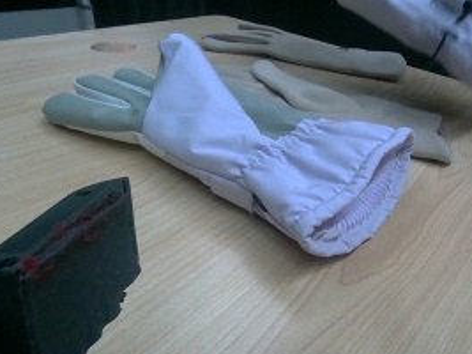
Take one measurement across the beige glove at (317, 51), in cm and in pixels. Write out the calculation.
Real span ≈ 23.9 cm
Edge pixels: (210, 33), (405, 67)
Span in pixels = √((405 - 210)² + (67 - 33)²) = 198 px
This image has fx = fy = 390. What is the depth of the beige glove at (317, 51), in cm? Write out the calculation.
Depth = focal length · real span / span in pixels = 390 · 23.9 / 198 = 47.1 cm
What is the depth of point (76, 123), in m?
0.254
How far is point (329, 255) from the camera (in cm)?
18.7
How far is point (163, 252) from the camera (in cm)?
18.0
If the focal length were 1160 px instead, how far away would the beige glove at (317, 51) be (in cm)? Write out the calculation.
Depth = focal length · real span / span in pixels = 1160 · 23.9 / 198 = 140.0 cm
